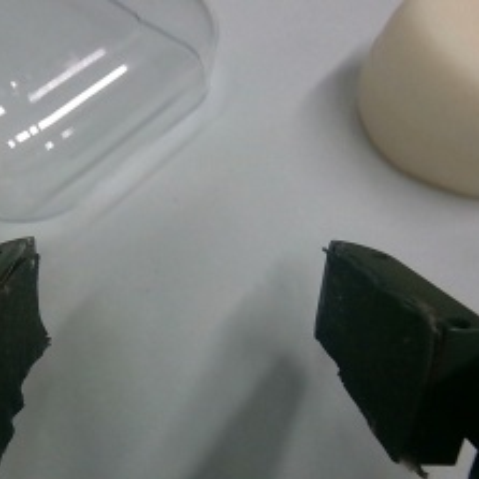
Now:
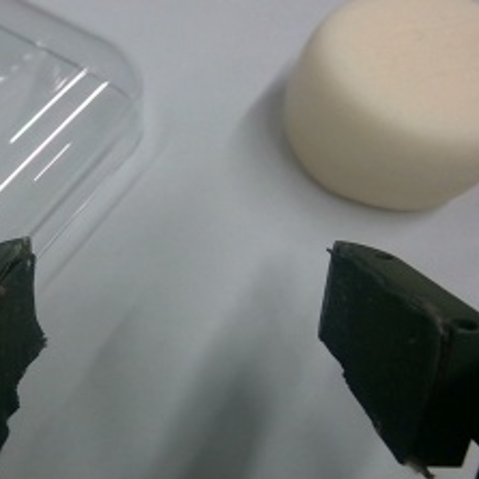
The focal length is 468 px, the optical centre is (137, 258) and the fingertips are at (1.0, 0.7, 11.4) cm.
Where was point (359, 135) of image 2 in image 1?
[448, 100]
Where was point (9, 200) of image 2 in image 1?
[68, 128]
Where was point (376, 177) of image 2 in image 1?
[460, 151]
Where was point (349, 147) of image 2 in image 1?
[435, 113]
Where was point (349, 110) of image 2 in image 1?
[440, 72]
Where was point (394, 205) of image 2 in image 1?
[471, 189]
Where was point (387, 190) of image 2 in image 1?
[469, 168]
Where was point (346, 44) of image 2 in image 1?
[443, 7]
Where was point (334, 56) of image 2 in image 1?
[428, 18]
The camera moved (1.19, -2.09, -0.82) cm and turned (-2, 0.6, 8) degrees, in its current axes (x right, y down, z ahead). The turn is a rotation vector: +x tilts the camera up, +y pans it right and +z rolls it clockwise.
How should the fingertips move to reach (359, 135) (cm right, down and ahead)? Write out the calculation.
Match in image 1: (448, 100)
Lens distortion: small
Corrected for the turn = (448, 100) rotated by (2, -0.6, -8) degrees = (419, 41)
Parallax in y = 41 - 135 = -94 px
Pixels from centre = 41 - 258 = -217 px
Depth = (focal length * move down - pixels from centre * move ahead) / parallax = (468 * (-2.09) - (-217) * (-0.82)) / (-94) = (-978.12 - 177.94) / (-94) = -1156.06 / (-94) = 12.3 cm
Right of the camera = (x - centre x) * depth / focal length = (359 - 137) * 12.3 / 468 = 5.8 cm
Down from the camera = (y - centre y) * depth / focal length = (135 - 258) * 12.3 / 468 = -3.2 cm
Offset = (right, down, depth) - fingertips = (5.8, -3.2, 12.3) - (1.0, 0.7, 11.4) = (4.8, -3.9, 0.9) cm
Between the fingers? no
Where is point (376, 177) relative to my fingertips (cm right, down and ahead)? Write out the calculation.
Match in image 1: (460, 151)
Lens distortion: small
Corrected for the turn = (460, 151) rotated by (2, -0.6, -8) degrees = (437, 91)
Parallax in y = 91 - 177 = -86 px
Pixels from centre = 91 - 258 = -167 px
Depth = (focal length * move down - pixels from centre * move ahead) / parallax = (468 * (-2.09) - (-167) * (-0.82)) / (-86) = (-978.12 - 136.94) / (-86) = -1115.06 / (-86) = 13.0 cm
Right of the camera = (x - centre x) * depth / focal length = (376 - 137) * 13.0 / 468 = 6.6 cm
Down from the camera = (y - centre y) * depth / focal length = (177 - 258) * 13.0 / 468 = -2.2 cm
Offset = (right, down, depth) - fingertips = (6.6, -2.2, 13.0) - (1.0, 0.7, 11.4) = (5.6, -2.9, 1.6) cm
Between the fingers? no
